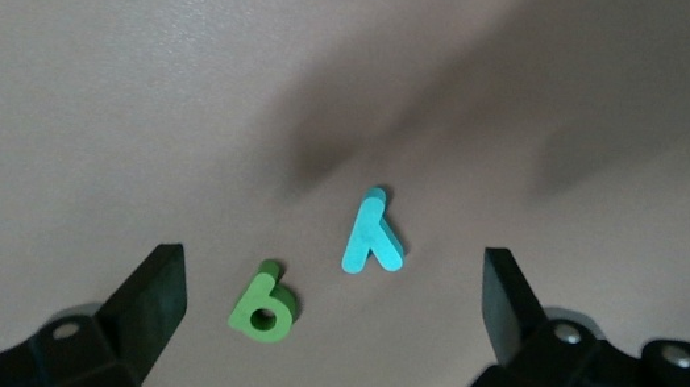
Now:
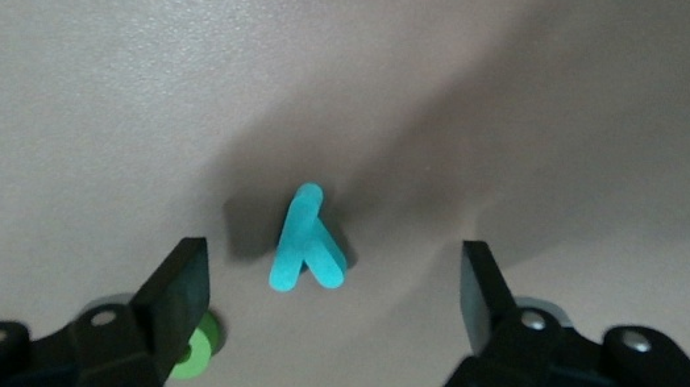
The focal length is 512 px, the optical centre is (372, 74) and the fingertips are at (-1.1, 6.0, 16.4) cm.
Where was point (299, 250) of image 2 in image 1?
[366, 241]
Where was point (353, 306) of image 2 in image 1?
[409, 285]
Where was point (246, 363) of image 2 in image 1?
[321, 332]
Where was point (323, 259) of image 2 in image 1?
[386, 247]
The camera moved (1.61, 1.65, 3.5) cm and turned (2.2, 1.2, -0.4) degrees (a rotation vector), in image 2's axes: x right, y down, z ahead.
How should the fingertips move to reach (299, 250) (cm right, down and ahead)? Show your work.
Match in image 1: (366, 241)
Lens distortion: small
With the camera's turn undone = (366, 241) rotated by (-2.2, -1.2, 0.4) degrees = (354, 263)
Parallax in x = 354 − 299 = 55 px
Pixels from centre = 354 − 372 = -18 px
Depth = (focal length × move right − pixels from centre × move ahead) ÷ parallax = (512 × 1.61 − (-18) × 3.5) ÷ 55 = (824.32 − (-63)) ÷ 55 = 887.32 ÷ 55 = 16.1 cm
Right of the camera = (x − centre x) × depth ÷ focal length = (299 − 372) × 16.1 ÷ 512 = -2.3 cm
Down from the camera = (y − centre y) × depth ÷ focal length = (250 − 74) × 16.1 ÷ 512 = 5.5 cm
From the fingertips = (right, down, depth) − fingertips = (-2.3, 5.5, 16.1) − (-1.1, 6.0, 16.4) = (-1.2, -0.5, -0.3) cm
Between the fingers? yes
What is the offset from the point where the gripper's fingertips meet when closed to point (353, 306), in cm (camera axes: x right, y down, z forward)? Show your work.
Match in image 1: (409, 285)
Lens distortion: small
With the camera's turn undone = (409, 285) rotated by (-2.2, -1.2, 0.4) degrees = (397, 308)
Parallax in x = 397 − 353 = 44 px
Pixels from centre = 397 − 372 = 25 px
Depth = (focal length × move right − pixels from centre × move ahead) ÷ parallax = (512 × 1.61 − 25 × 3.5) ÷ 44 = (824.32 − 87.5) ÷ 44 = 736.82 ÷ 44 = 16.7 cm
Right of the camera = (x − centre x) × depth ÷ focal length = (353 − 372) × 16.7 ÷ 512 = -0.6 cm
Down from the camera = (y − centre y) × depth ÷ focal length = (306 − 74) × 16.7 ÷ 512 = 7.6 cm
From the fingertips = (right, down, depth) − fingertips = (-0.6, 7.6, 16.7) − (-1.1, 6.0, 16.4) = (0.5, 1.6, 0.3) cm
Between the fingers? maybe
